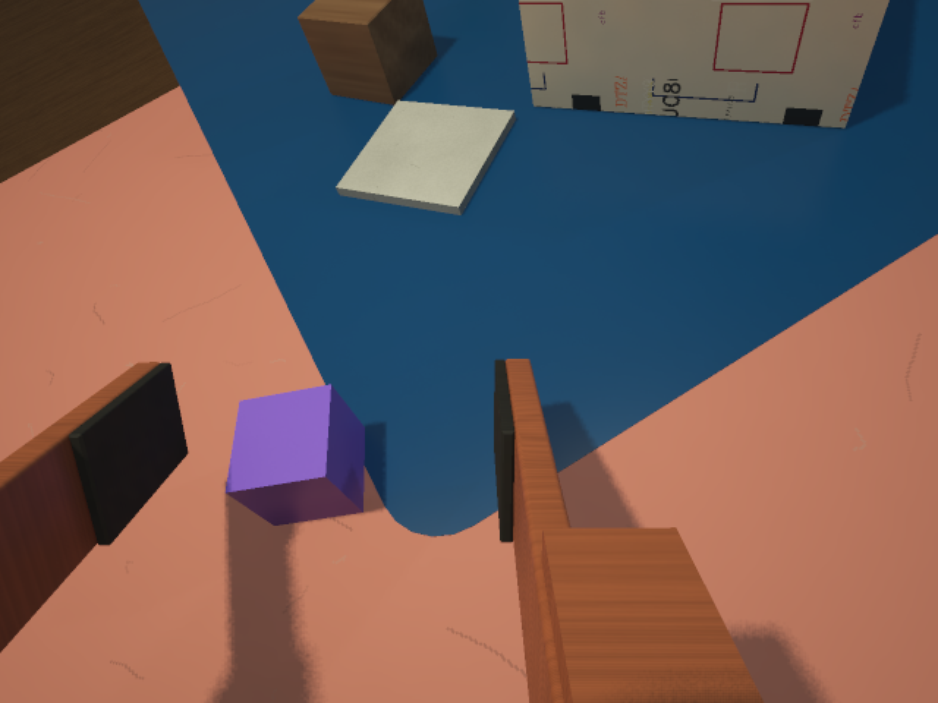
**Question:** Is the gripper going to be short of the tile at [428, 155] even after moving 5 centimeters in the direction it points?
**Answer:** Yes

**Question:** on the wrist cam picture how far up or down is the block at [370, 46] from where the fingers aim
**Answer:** 8.8 centimeters up

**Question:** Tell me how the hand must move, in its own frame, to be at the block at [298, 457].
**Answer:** 0.8 centimeters left, then 0.8 centimeters down, then 0.9 centimeters back

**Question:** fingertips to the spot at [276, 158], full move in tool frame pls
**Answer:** 4.6 centimeters left, then 4.8 centimeters up, then 12.5 centimeters forward

